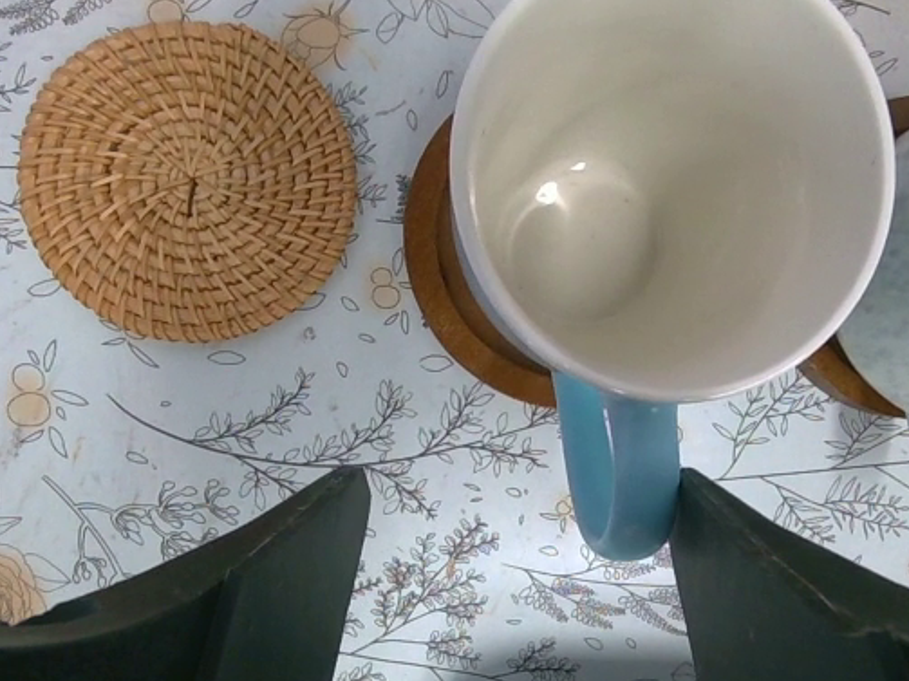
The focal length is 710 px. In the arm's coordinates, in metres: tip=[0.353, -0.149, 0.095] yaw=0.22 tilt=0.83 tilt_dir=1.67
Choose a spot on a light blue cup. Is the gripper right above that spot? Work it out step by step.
Light blue cup: at (674, 141)
Going straight down, the gripper lands at: (484, 439)
Offset right in the image ≈ 0.047 m
Offset up in the image ≈ 0.085 m
Image right, in the arm's axes = (cos(yaw), sin(yaw)) = (cos(0.22), sin(0.22)) = (0.976, 0.218)
Image up, in the arm's axes = (-sin(yaw), cos(yaw)) = (-0.218, 0.976)
Move = offset right × image right + offset up × image up = 0.047 × (0.976, 0.218) + 0.085 × (-0.218, 0.976) = (0.027, 0.093) m
Goal = tip + move = (0.353, -0.149) + (0.027, 0.093) = (0.380, -0.056) m
Length of the move = √(0.027² + 0.093²) = 0.097 m
Lined up (within 0.02 m)? 0.097 ≥ 0.02, so no
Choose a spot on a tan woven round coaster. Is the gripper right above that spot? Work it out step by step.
Tan woven round coaster: at (188, 161)
Going straight down, the gripper lands at: (484, 439)
Offset right in the image ≈ -0.091 m
Offset up in the image ≈ 0.086 m
Image right, in the arm's axes = (cos(yaw), sin(yaw)) = (cos(0.22), sin(0.22)) = (0.976, 0.218)
Image up, in the arm's axes = (-sin(yaw), cos(yaw)) = (-0.218, 0.976)
Move = offset right × image right + offset up × image up = -0.091 × (0.976, 0.218) + 0.086 × (-0.218, 0.976) = (-0.108, 0.064) m
Goal = tip + move = (0.353, -0.149) + (-0.108, 0.064) = (0.245, -0.085) m
Length of the move = √((-0.108)² + 0.064²) = 0.126 m
Lined up (within 0.02 m)? 0.126 ≥ 0.02, so no
